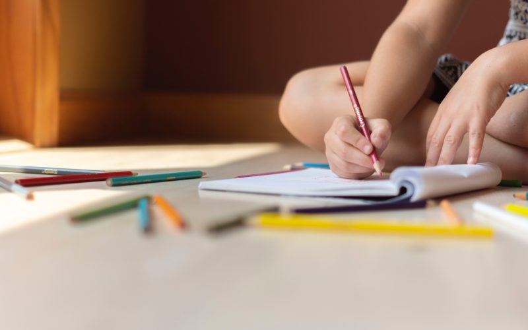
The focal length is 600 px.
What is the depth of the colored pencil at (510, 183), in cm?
84.5
